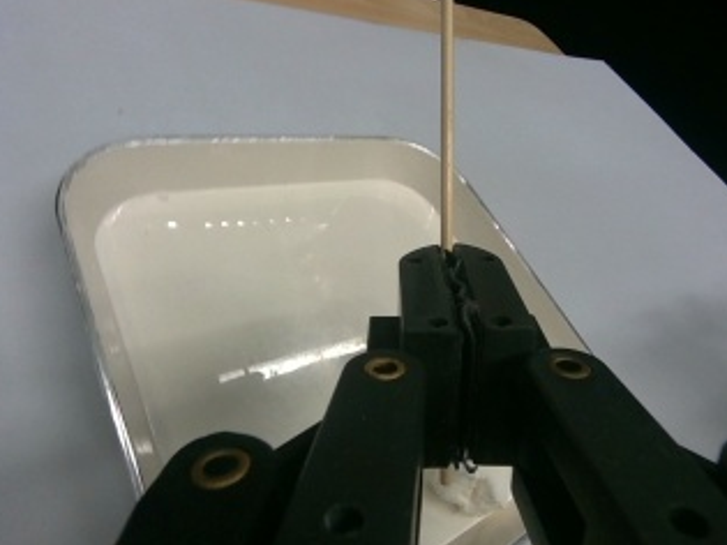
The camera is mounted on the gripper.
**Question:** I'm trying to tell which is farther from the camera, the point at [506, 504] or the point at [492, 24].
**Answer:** The point at [492, 24].

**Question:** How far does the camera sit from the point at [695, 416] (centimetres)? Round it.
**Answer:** I'd estimate 21 cm.

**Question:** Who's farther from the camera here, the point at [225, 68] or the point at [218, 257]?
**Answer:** The point at [225, 68] is more distant.

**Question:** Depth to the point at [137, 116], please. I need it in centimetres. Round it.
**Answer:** Estimated at 19 cm.

